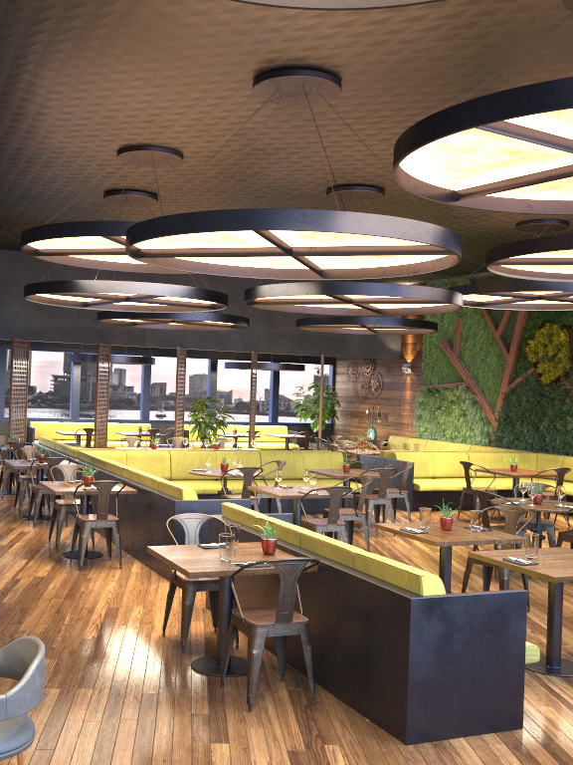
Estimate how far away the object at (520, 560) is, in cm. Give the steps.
Opposite edges: (502, 558), (537, 564)
Physical size ≈ 25.0 cm
Apparent size = √((537 - 502)² + (564 - 558)²) = 36 px
Focal length ≈ 880 px
Depth = focal length × physical size / apparent size = 880 × 25.0 / 36 = 611.1 cm
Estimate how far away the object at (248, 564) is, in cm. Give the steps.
Opposite edges: (237, 566), (269, 563)
Physical size ≈ 20.9 cm
Apparent size = √((269 - 237)² + (566 - 563)²) = 32 px
Depth = focal length × physical size / apparent size = 880 × 20.9 / 32 = 574.8 cm
